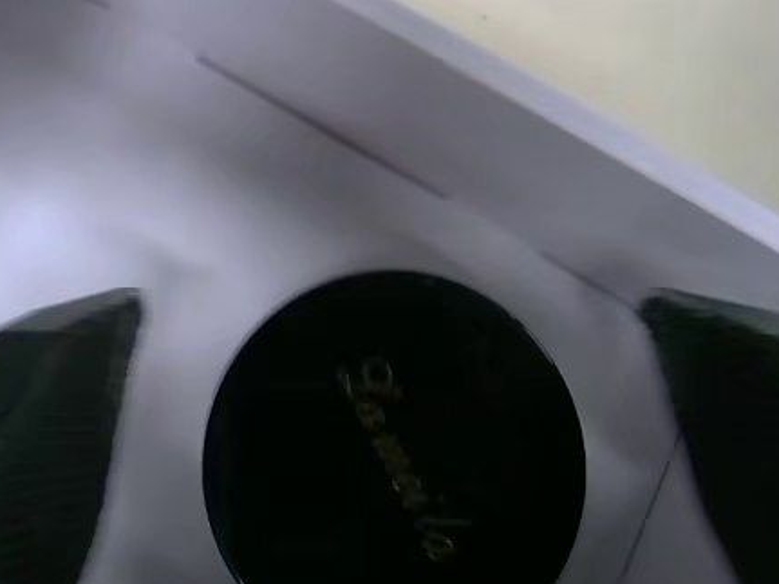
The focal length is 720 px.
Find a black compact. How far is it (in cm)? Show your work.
Location: (393, 452)
Edges: (212, 408), (577, 530)
Apparent size = sqrt((577 - 212)^2 + (530 - 408)^2) = 385 px
True size: about 4.7 cm
Distance from the camera = focal length * true size / apparent size = 720 * 4.7 / 385 = 8.8 cm
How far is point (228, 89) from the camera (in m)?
0.132
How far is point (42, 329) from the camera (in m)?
0.075
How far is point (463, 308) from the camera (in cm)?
8.8
